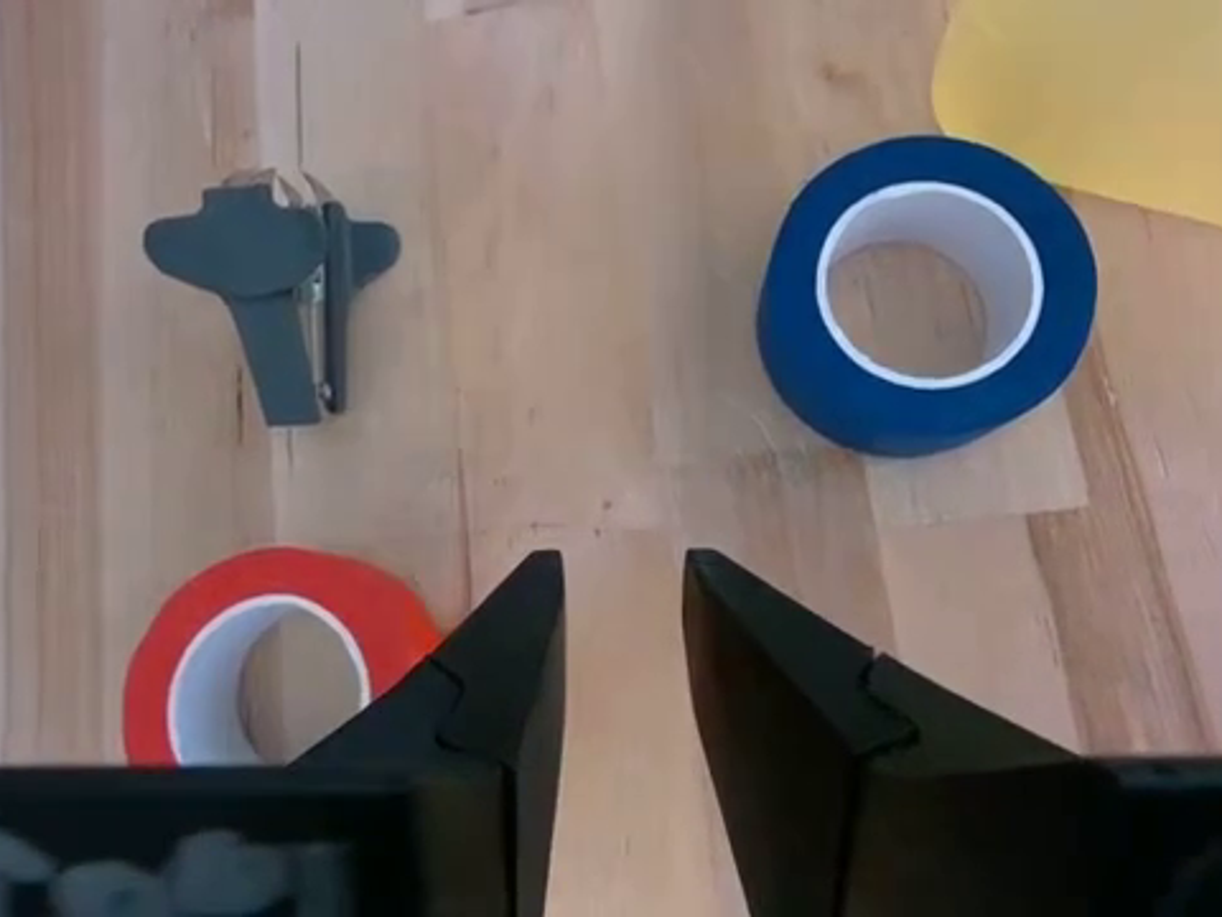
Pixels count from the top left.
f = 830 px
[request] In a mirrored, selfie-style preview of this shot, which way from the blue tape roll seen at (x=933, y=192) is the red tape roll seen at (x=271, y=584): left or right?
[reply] Right
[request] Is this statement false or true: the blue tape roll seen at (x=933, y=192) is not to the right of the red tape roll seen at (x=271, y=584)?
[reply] False
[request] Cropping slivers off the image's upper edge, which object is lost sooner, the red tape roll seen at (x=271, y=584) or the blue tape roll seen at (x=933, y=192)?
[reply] The blue tape roll
